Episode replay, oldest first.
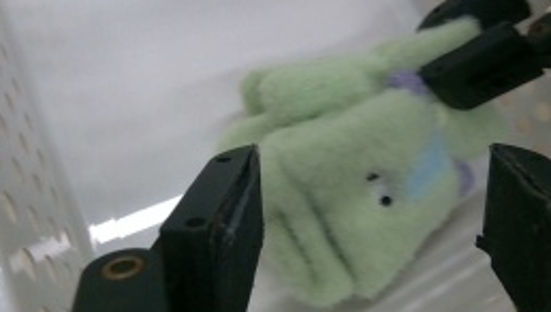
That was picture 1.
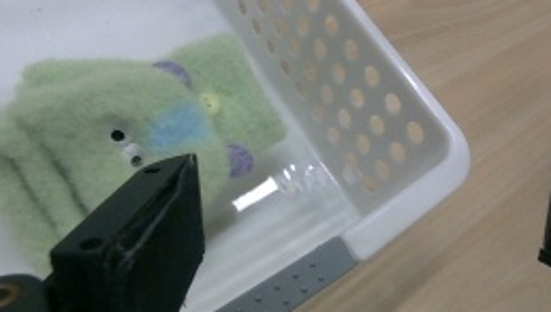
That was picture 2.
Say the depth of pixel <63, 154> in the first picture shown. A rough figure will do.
It's 8 inches away.
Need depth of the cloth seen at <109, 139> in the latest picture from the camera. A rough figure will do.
That's 7 inches.
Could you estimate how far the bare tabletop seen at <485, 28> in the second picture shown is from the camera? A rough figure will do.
The camera is 13 inches from the bare tabletop seen at <485, 28> in the second picture shown.
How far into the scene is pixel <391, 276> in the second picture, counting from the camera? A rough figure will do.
Roughly 9 inches from the viewpoint.
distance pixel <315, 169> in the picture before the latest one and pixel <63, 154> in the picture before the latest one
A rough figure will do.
The distance is about 4 inches.
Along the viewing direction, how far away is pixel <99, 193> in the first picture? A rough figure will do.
It's roughly 8 inches from the lens.
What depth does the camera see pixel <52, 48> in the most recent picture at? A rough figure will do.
Looks like 10 inches.
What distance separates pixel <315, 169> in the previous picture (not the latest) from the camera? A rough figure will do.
Looks like 6 inches.
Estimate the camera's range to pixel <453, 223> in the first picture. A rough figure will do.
Somewhere near 8 inches.
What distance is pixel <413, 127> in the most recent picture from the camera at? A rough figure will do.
The camera is 7 inches from pixel <413, 127> in the most recent picture.
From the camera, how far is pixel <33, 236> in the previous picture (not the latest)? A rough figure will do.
Its depth is about 5 inches.
